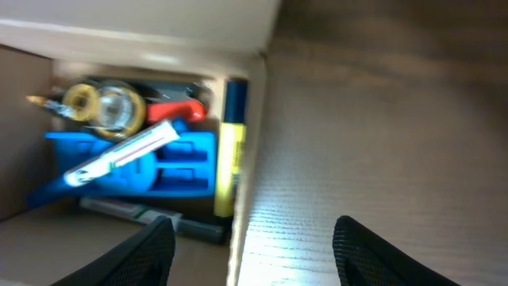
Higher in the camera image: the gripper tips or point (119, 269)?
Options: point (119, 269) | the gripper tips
the gripper tips
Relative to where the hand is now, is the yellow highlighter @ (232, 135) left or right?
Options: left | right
left
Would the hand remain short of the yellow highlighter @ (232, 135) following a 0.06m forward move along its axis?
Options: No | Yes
Yes
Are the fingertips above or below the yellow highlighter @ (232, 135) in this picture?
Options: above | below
below
